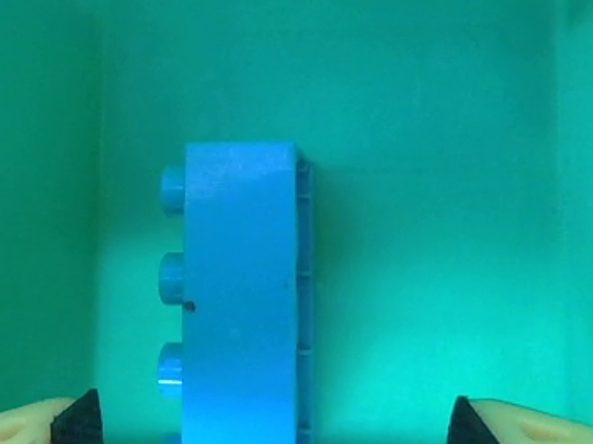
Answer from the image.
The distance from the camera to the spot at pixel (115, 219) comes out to one hundred forty-five millimetres.
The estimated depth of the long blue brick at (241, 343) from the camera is one hundred nine millimetres.
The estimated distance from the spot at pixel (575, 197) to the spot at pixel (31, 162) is one hundred four millimetres.
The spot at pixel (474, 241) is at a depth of one hundred thirty-six millimetres.
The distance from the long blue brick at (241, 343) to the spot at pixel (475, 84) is seventy-two millimetres.
